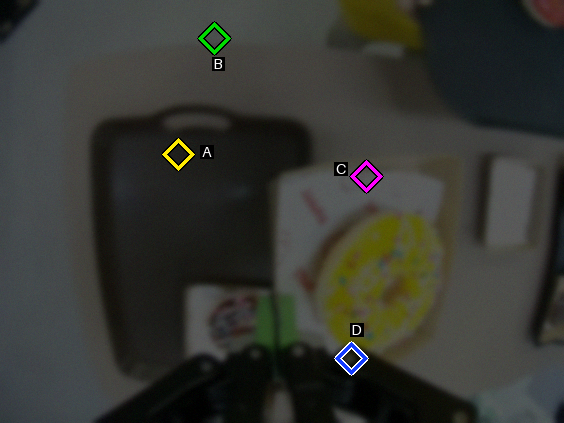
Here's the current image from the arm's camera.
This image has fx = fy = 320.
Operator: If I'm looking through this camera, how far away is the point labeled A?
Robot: 38.8 centimeters
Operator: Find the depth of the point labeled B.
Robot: 113.4 centimeters
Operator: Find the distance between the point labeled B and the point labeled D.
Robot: 132.0 centimeters
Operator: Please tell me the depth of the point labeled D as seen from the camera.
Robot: 9.7 centimeters
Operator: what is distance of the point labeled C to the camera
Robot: 15.3 centimeters
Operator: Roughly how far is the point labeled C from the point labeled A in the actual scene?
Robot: 29.8 centimeters
